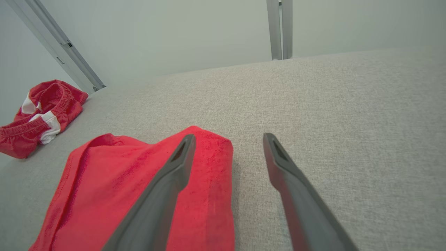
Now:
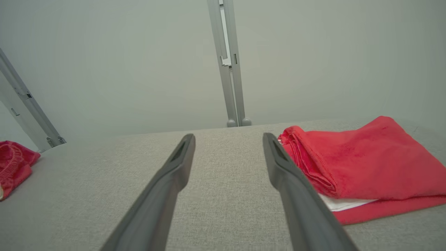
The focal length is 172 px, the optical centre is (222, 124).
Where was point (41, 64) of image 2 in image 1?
[74, 8]
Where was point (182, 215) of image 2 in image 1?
[239, 141]
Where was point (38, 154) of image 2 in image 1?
[86, 94]
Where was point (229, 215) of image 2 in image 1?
[298, 142]
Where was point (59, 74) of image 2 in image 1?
[92, 17]
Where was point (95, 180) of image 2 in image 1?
[142, 112]
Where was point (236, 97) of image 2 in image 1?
[283, 29]
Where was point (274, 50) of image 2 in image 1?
out of view
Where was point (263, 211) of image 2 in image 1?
[345, 139]
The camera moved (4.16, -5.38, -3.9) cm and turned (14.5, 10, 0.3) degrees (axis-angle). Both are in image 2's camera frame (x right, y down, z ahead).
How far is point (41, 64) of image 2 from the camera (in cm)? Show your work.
Match in image 1: (74, 8)
Lens distortion: too large to triangulate
Estimated depth ≈ 72.2 cm
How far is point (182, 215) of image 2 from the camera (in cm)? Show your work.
Match in image 1: (239, 141)
Lens distortion: small
With the camera's turn undone = (239, 141) rotated by (-14.5, -10, -0.3) degrees = (209, 187)
Parallax in y = 187 - 215 = -28 px
Pixels from centre = 187 - 124 = 63 px
Depth = (focal length · move down - pixels from centre · move ahead) / parallax = (172 · (-5.38) - 63 · (-3.9)) / (-28) = (-925.36 - (-245.7)) / (-28) = -679.66 / (-28) = 24.3 cm
